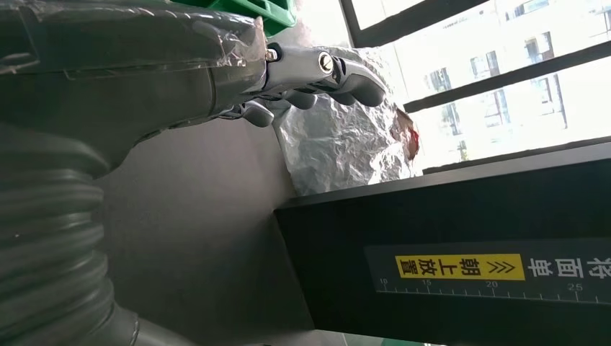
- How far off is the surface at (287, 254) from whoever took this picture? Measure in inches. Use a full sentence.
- The surface at (287, 254) is at a depth of 14.2 inches.
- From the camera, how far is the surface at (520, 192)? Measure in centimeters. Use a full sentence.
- From the lens, the surface at (520, 192) is about 21.9 centimeters away.
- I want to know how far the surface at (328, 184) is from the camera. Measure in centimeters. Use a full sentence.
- The surface at (328, 184) appears at a camera distance of 40.1 centimeters.
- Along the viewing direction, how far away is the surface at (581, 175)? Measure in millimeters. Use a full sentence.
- The surface at (581, 175) appears at a camera distance of 199 millimeters.
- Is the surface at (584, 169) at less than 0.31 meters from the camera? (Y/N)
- Y.
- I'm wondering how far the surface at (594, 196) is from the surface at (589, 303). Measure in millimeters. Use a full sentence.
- The distance of the surface at (589, 303) from the surface at (594, 196) is about 79 millimeters.
